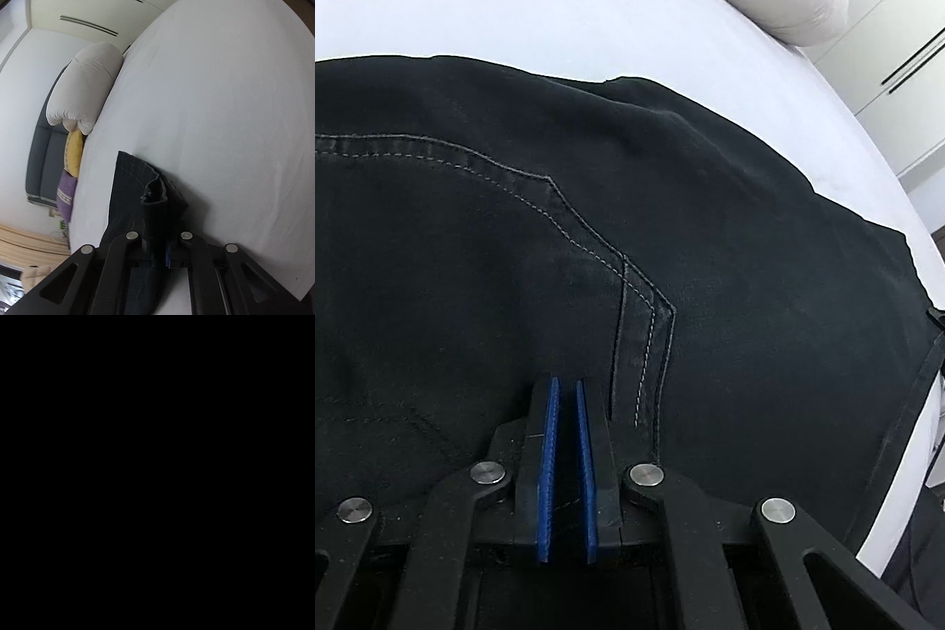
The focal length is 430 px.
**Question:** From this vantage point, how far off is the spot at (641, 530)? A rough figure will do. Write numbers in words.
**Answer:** Eight centimetres

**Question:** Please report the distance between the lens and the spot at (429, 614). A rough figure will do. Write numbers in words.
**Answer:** Five centimetres

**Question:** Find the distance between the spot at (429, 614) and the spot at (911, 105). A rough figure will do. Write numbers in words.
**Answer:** Two hundred seventy-three centimetres

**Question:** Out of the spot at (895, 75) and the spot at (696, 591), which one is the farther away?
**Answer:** The spot at (895, 75)

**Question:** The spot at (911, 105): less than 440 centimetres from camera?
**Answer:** Yes

